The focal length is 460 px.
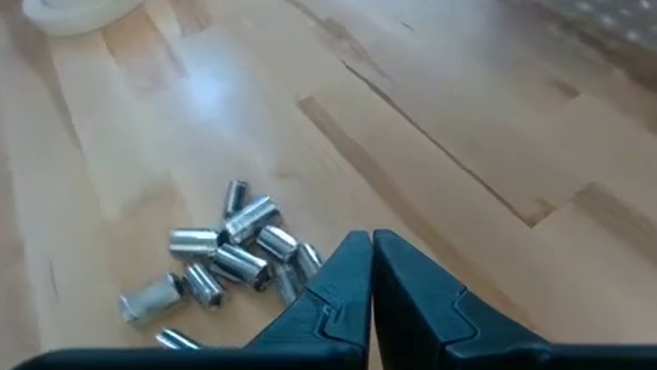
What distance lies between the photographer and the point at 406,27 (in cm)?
32.6

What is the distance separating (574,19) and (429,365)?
0.310 metres

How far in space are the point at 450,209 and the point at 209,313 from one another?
128 mm

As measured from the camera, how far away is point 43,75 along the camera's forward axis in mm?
379

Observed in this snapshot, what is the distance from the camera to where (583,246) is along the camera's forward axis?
20.7 cm

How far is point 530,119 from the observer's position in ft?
0.841

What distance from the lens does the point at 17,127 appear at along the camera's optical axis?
1.124 feet

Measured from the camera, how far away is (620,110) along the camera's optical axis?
247 mm

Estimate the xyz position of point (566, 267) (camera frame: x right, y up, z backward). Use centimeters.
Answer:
(10.6, -3.7, -20.3)

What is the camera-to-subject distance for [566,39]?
0.950ft

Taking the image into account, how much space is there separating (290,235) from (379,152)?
0.069 metres

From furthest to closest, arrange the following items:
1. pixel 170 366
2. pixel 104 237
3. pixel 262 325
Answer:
1. pixel 104 237
2. pixel 262 325
3. pixel 170 366

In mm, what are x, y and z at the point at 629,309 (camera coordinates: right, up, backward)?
(124, -51, -188)

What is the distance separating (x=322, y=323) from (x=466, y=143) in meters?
0.209

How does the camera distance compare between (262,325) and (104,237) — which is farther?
(104,237)

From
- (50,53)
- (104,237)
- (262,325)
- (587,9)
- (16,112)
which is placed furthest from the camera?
(50,53)

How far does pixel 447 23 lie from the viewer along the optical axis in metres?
0.321

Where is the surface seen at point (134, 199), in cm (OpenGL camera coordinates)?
(-11.4, -0.8, -27.7)

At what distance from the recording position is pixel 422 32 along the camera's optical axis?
1.049 feet

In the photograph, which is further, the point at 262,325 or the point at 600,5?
the point at 600,5

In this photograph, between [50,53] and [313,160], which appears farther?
[50,53]

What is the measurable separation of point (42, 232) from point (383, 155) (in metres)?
0.203

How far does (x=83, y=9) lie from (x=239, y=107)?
0.200 meters
